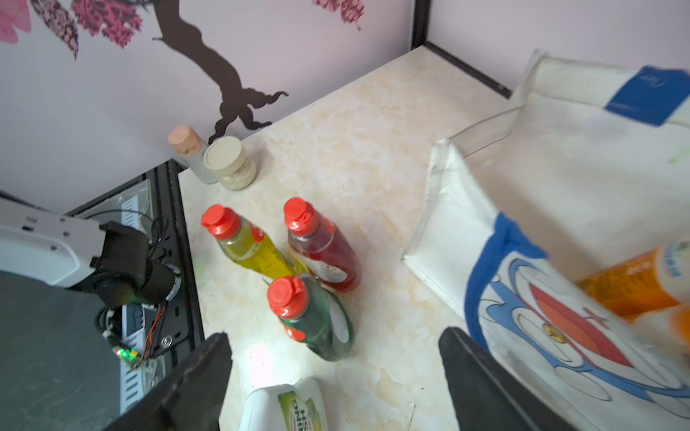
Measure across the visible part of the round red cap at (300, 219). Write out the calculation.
Real size ~ 3.4 cm
Endpoints: (292, 198), (307, 234)
Size in pixels = sqrt((307 - 292)**2 + (234 - 198)**2) = 39 px
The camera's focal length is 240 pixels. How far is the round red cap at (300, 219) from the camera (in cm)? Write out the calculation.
Depth = focal length * real size / size in pixels = 240 * 3.4 / 39 = 20.9 cm
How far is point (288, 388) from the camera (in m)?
0.24
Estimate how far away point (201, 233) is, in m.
0.48
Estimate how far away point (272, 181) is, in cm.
51.3
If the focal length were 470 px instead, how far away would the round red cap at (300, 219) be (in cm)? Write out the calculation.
Depth = focal length * real size / size in pixels = 470 * 3.4 / 39 = 41.0 cm
